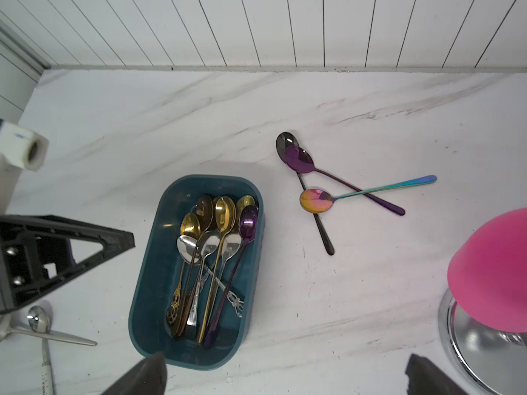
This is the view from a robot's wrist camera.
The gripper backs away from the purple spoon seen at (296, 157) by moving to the left.
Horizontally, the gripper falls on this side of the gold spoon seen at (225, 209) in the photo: right
